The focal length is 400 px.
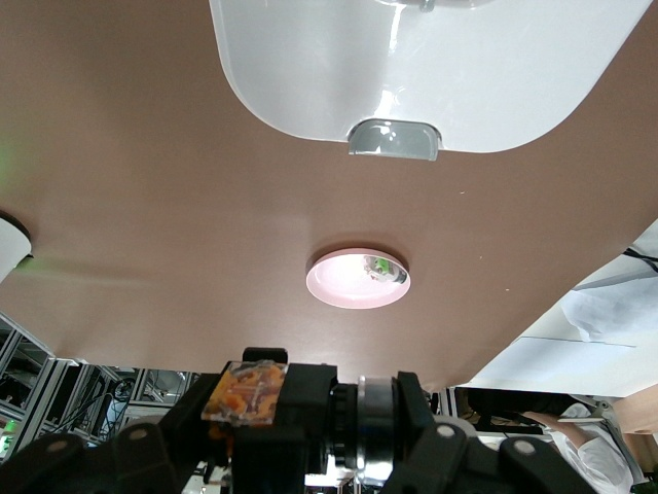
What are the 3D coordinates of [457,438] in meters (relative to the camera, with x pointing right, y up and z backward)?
(0.034, -0.051, -0.109)

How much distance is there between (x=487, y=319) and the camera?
0.843m

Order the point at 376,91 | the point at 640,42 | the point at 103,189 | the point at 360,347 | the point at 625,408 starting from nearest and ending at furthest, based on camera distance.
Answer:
the point at 376,91, the point at 640,42, the point at 103,189, the point at 360,347, the point at 625,408

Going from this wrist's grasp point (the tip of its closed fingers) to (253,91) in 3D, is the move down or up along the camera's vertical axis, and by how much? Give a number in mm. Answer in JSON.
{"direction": "up", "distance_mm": 163}

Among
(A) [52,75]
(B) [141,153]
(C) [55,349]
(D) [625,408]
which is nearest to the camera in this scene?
(A) [52,75]

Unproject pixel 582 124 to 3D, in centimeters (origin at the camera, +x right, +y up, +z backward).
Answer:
(27.8, 14.2, -43.9)

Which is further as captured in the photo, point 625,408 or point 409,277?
point 625,408

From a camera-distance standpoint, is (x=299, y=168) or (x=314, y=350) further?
(x=314, y=350)

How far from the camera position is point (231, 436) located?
0.128 m

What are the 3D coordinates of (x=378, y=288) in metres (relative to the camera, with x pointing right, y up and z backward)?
(0.084, -0.067, -0.719)

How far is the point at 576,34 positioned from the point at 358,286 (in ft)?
1.764

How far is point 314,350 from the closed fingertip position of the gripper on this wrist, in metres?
0.877

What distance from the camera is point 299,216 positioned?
587mm

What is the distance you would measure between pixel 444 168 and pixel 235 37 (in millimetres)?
339

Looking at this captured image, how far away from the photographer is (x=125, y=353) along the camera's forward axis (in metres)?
1.096

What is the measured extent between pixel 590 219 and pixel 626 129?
0.531 feet

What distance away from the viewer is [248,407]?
0.427 feet

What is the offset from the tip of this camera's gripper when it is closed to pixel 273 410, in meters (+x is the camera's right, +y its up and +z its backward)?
(-0.009, 0.011, 0.035)

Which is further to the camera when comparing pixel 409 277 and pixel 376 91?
pixel 409 277

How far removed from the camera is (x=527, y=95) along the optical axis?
249mm

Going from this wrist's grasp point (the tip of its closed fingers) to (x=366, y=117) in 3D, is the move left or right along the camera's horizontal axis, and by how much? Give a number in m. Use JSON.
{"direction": "right", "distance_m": 0.033}

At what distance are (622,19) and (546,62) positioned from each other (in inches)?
1.51

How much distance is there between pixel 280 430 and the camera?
122 millimetres

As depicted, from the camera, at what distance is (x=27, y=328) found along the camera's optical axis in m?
0.985

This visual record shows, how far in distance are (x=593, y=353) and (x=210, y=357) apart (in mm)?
1003

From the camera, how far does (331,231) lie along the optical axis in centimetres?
61.4

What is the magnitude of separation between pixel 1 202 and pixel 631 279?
3.409 feet
